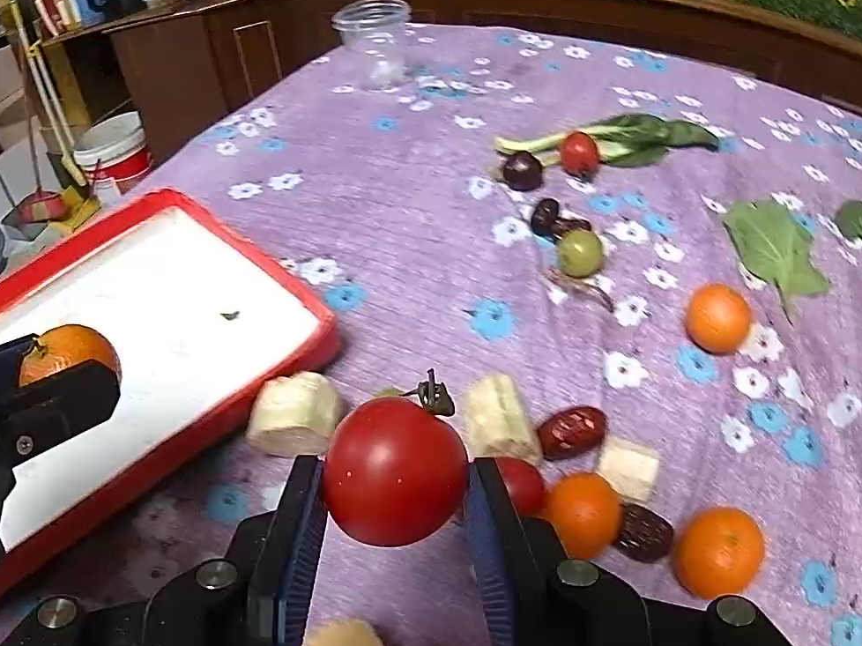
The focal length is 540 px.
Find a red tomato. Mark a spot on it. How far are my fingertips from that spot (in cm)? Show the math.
Where the fingertips would meet: at (396, 482), depth ≈ 12.9 cm
Red tomato: at (393, 471), depth ≈ 10.5 cm
Forward = object depth - fingertip depth = 10.5 - 12.9 = -2.4 cm
Right of the fingertips ≈ -0.1 cm
Down from the fingertips ≈ -0.9 cm
Distance = √(forward² + right² + down²) = √((-2.4)² + (-0.1)² + (-0.9)²) = 2.6 cm
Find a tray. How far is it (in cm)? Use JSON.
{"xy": [237, 247], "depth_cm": 31.3}
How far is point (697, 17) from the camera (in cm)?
92.7
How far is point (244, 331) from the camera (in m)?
0.289
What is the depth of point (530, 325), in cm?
27.1
